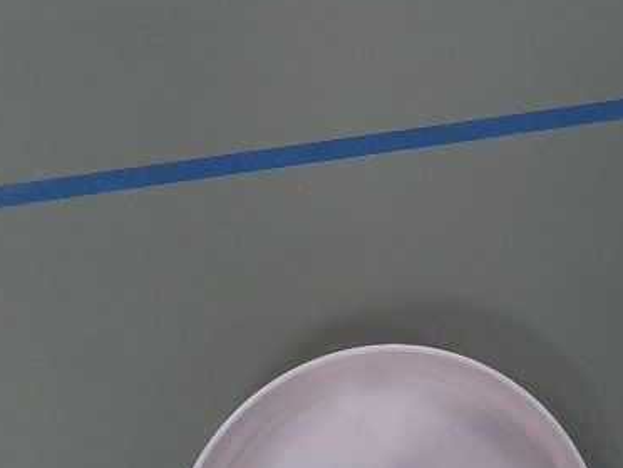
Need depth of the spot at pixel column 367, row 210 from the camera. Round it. 39 cm
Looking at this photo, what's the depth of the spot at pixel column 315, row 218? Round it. 39 cm
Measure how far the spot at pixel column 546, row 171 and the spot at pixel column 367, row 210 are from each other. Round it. 9 cm
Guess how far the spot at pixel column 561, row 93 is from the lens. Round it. 38 cm
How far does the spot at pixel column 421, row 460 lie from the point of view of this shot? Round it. 38 cm
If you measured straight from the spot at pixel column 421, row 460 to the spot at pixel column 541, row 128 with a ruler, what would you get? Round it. 18 cm
